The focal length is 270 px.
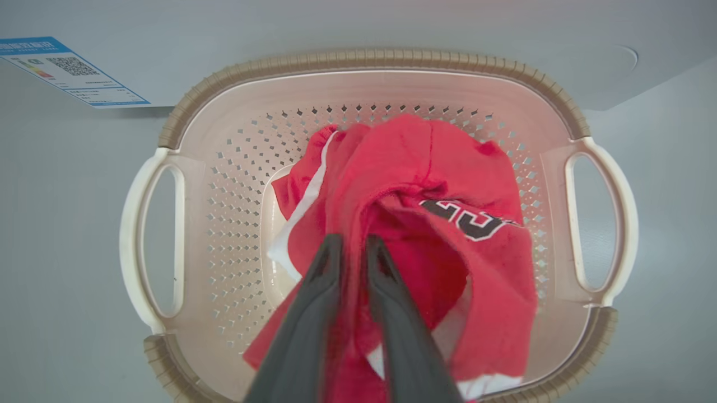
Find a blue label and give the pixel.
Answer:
(67,70)

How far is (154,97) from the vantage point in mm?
221
